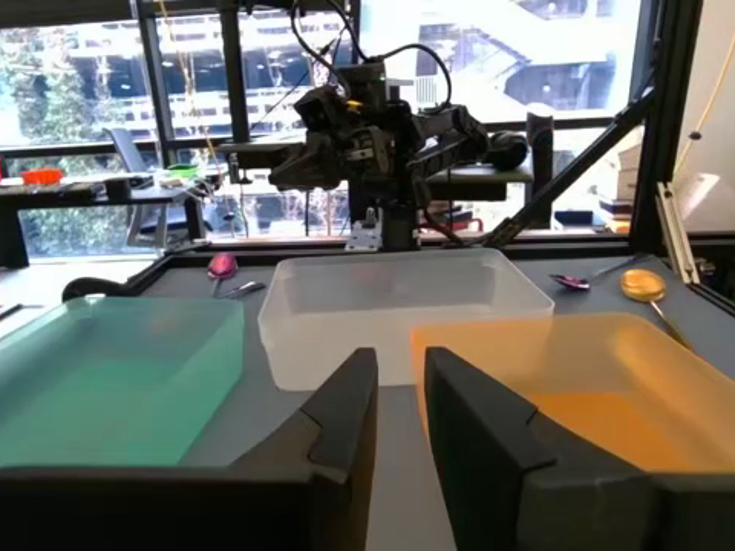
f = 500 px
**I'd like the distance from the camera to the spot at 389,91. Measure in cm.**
~64.8 cm

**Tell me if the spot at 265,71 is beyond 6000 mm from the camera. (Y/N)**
N

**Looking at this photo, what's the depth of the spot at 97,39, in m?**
~3.159 m

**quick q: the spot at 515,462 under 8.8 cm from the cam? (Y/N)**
Y

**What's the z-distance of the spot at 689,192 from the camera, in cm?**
~314.6 cm

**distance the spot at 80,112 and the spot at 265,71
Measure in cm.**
~130.2 cm

